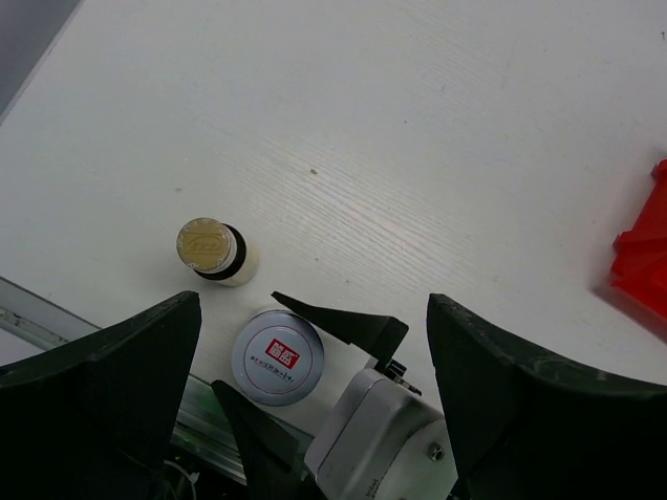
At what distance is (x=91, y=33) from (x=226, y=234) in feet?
0.917

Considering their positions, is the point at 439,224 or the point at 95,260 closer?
the point at 95,260

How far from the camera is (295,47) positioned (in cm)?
38.1

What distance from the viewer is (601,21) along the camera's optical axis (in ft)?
1.414

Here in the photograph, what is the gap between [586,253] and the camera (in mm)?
407

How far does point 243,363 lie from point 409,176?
22.8 centimetres

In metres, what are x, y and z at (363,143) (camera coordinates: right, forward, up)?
(0.028, 0.383, 0.099)

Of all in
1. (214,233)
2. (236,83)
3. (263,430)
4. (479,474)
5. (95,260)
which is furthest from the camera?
(236,83)

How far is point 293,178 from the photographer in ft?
1.217

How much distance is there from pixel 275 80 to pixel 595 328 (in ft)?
1.271

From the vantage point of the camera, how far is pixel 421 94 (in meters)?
0.395

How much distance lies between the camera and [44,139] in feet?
1.123

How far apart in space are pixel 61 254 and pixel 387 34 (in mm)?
355

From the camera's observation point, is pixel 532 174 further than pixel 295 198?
Yes

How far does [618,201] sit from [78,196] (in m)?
0.509

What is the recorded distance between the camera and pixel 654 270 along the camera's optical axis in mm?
357

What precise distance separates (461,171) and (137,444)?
0.363 metres

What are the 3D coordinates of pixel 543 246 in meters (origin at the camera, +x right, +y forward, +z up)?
(0.204, 0.401, 0.003)

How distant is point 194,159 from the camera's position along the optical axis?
0.359m

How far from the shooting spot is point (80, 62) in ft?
1.154

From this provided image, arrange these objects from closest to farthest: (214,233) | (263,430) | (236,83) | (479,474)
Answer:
(479,474) → (214,233) → (263,430) → (236,83)

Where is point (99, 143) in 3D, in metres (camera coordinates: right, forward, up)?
(-0.202, 0.349, 0.092)
